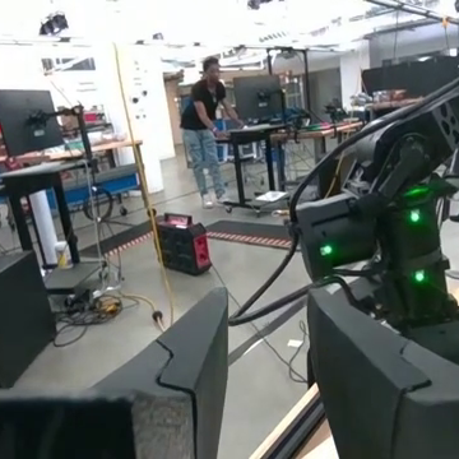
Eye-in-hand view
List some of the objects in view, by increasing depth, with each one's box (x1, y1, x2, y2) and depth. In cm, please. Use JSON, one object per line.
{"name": "red black power station", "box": [157, 213, 212, 275], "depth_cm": 316.9}
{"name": "black computer monitor", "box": [233, 75, 284, 121], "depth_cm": 426.2}
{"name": "black standing desk", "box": [217, 125, 284, 215], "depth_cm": 436.3}

